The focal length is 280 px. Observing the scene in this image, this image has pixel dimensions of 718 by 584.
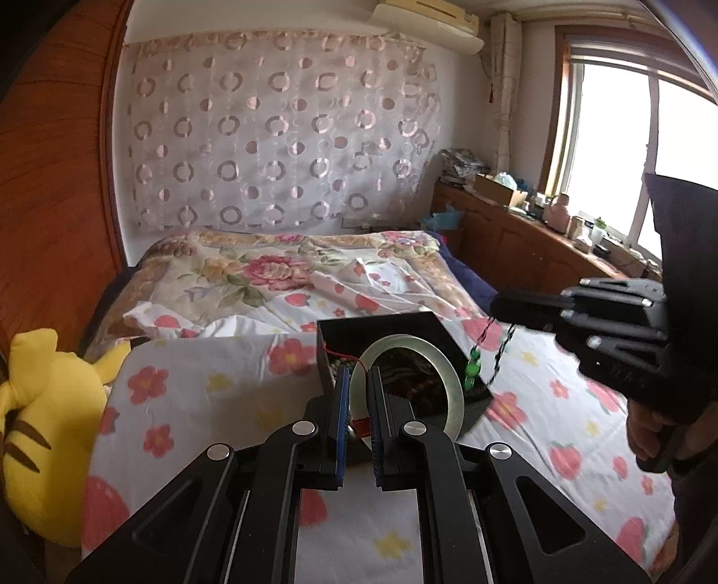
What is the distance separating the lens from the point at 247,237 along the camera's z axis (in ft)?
3.904

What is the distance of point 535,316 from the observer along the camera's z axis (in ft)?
0.426

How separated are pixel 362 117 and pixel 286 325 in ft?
5.337

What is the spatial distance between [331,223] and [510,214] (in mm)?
1272

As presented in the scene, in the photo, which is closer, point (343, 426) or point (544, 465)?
point (343, 426)

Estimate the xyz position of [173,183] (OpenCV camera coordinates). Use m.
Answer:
(-1.272, -0.841, 1.445)

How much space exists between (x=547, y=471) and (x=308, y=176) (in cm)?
197.9

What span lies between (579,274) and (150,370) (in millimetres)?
1565

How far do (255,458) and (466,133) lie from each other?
8.234 ft

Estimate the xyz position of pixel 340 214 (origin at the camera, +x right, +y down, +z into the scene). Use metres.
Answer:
(-0.136, -0.688, 2.011)

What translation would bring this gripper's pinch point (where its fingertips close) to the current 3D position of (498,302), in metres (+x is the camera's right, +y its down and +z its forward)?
(0.083, -0.037, 0.019)

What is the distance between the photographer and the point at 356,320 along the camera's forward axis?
27.3 cm

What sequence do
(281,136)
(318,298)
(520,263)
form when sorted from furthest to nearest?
(281,136) > (520,263) > (318,298)

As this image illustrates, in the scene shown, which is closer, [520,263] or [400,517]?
[400,517]

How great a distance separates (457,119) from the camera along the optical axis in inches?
69.54

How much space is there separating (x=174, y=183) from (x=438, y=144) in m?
1.985

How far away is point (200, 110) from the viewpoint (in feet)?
4.042

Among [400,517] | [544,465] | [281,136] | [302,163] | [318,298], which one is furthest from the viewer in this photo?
[302,163]

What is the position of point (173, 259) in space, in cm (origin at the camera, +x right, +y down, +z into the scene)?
(-72.3, -17.9, 89.6)

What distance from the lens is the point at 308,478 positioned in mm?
66

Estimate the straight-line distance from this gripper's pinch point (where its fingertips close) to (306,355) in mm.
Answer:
181

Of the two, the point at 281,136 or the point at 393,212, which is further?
the point at 393,212

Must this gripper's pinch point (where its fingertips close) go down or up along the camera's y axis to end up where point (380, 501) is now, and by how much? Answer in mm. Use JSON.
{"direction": "down", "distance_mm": 118}

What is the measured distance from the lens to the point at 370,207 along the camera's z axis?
2.016m

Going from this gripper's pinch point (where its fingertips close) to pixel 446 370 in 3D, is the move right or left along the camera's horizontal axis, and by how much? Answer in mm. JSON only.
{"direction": "right", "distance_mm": 49}

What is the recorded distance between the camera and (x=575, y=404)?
0.263m

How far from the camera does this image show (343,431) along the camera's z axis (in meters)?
0.081
